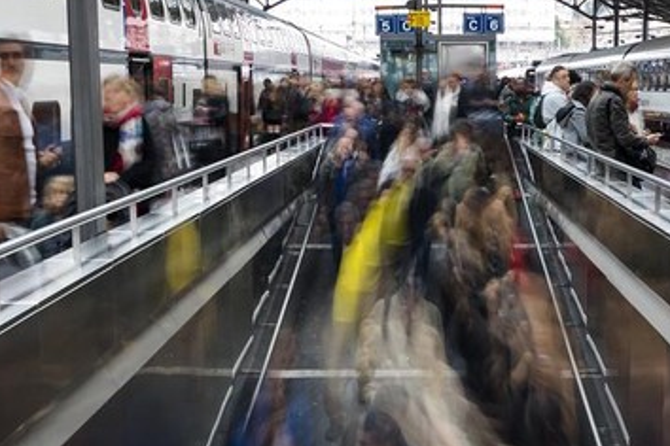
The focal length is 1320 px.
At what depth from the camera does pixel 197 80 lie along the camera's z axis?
23.0 metres

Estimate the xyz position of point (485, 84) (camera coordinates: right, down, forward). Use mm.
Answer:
(1622, -1497, 14135)

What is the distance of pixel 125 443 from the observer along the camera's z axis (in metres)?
6.92

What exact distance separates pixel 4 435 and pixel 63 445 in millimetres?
751

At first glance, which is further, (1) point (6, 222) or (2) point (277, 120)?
(2) point (277, 120)

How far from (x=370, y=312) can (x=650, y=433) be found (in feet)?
6.95

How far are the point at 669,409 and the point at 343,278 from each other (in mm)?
2030

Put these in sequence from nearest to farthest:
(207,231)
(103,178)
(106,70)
1. (103,178)
2. (207,231)
3. (106,70)

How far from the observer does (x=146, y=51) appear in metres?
18.9

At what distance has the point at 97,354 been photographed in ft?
21.2

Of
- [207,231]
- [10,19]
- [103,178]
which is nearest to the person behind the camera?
[103,178]

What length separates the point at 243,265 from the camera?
11734 mm

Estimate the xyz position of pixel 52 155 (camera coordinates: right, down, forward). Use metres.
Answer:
(-2.06, -0.49, 9.78)

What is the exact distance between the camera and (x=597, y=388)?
35.9 ft

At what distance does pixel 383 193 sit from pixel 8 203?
241 cm

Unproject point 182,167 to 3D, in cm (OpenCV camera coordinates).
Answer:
(-114, -42, 1005)

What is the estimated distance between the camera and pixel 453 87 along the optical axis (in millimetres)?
15152

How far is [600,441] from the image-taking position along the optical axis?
32.9 feet

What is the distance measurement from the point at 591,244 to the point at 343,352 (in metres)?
3.87

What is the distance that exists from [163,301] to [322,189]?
3.83 metres

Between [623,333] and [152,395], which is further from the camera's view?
[623,333]

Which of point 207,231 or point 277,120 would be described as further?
point 277,120

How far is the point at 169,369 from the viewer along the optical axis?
26.9ft
